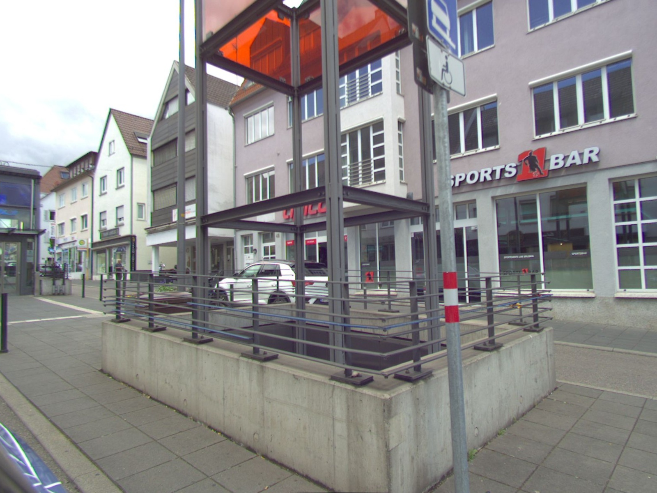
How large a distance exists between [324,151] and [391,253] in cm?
1382

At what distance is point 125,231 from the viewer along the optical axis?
31150 mm

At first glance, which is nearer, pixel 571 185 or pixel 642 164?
pixel 642 164

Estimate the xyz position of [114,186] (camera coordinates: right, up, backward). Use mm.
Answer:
(-16871, 4625, -33016)

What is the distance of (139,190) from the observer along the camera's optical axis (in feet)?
103

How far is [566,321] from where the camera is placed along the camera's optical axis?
995 cm

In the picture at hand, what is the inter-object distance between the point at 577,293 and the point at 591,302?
14.0 inches

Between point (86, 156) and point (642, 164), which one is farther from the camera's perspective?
point (86, 156)

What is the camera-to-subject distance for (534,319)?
406 inches

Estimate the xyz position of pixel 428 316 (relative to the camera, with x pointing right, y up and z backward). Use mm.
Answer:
(2713, -1839, -11037)

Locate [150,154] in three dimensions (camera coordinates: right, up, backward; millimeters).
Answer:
(-12260, 6144, -28679)

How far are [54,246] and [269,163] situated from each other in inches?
1377

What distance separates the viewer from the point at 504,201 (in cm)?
1366

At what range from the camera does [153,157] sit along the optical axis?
1137 inches

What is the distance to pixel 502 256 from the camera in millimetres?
11798

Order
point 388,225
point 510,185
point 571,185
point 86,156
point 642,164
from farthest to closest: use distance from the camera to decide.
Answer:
point 86,156 → point 388,225 → point 510,185 → point 571,185 → point 642,164

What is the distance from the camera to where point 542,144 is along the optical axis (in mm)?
10979

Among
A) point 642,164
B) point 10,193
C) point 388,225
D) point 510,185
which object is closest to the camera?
point 642,164

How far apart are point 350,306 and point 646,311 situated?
22.6ft

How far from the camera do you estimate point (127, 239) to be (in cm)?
3054

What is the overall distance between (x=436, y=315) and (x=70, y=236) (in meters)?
40.0

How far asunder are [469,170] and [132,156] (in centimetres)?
2684

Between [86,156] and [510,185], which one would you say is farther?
[86,156]
